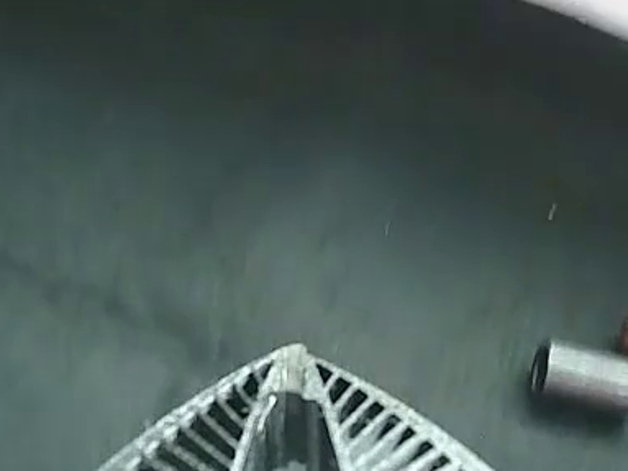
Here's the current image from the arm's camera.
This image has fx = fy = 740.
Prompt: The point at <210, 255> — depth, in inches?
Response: 9.5

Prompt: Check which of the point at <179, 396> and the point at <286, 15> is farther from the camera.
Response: point at <286, 15>

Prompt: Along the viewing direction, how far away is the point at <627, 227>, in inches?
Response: 11.3

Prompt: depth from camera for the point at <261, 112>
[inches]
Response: 11.5

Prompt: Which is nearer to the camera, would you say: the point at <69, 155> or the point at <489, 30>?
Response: point at <69, 155>

